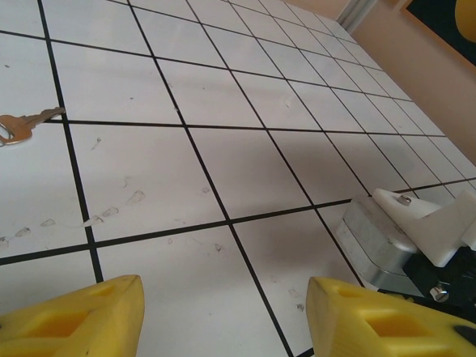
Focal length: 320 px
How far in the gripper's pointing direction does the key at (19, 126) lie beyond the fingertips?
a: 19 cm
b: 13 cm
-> b
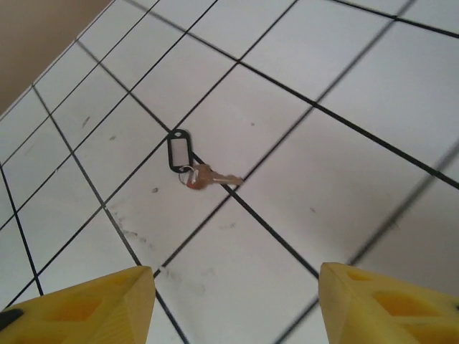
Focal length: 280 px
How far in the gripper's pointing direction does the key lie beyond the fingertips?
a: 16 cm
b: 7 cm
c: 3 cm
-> a
